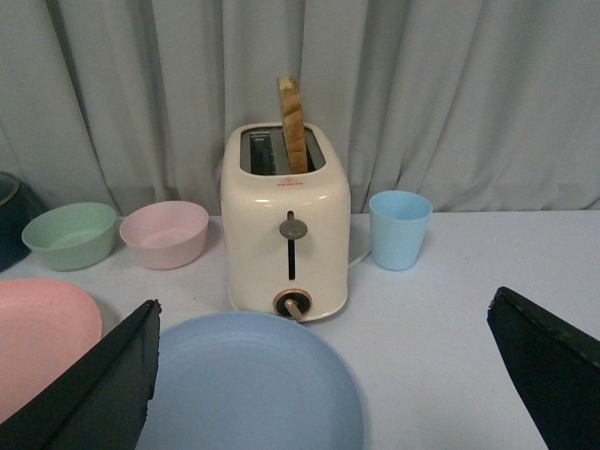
**Question:** Suppose the frame gets spun around a half turn. Would the light blue cup then be to the left or right of the toaster?
**Answer:** Left.

**Question:** Which way, right or left, would the toaster travel in the picture if someone kicked it straight away from the light blue cup?
**Answer:** Left.

**Question:** If the photo were flipped vertically, which side would the pink plate seen at 19,330 be on, right or left?
**Answer:** Left.

